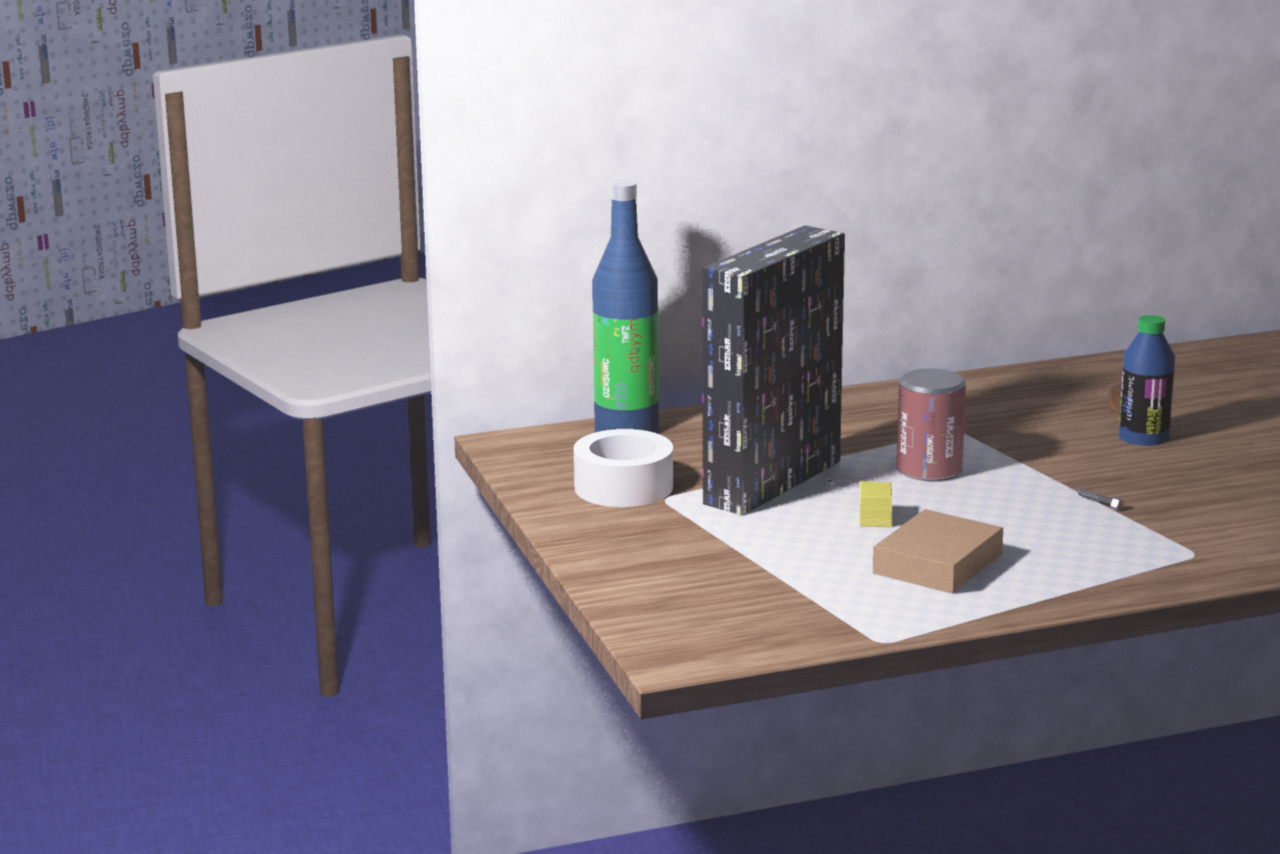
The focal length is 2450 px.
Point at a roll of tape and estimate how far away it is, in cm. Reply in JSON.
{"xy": [623, 468], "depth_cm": 265.2}
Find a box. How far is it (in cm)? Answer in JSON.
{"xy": [771, 367], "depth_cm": 262.2}
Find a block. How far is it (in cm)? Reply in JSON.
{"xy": [875, 504], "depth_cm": 260.0}
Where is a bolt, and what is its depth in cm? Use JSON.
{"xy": [1103, 499], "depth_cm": 265.4}
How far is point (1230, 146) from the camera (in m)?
3.13
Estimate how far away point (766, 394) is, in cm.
262.6
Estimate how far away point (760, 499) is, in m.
2.66
